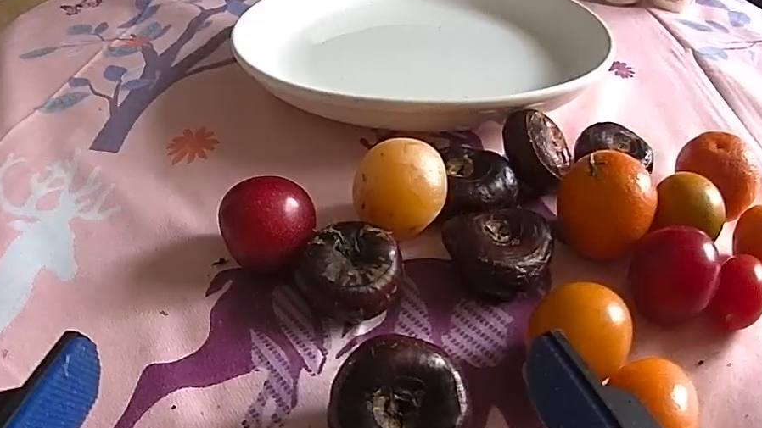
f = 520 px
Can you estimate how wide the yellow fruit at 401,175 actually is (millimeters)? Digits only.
38
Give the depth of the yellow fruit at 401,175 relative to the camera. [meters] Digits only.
0.202
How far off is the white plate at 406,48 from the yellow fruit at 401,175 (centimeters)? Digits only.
18.8
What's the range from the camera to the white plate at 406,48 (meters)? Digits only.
0.360
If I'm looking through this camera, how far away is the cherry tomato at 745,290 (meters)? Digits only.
0.147
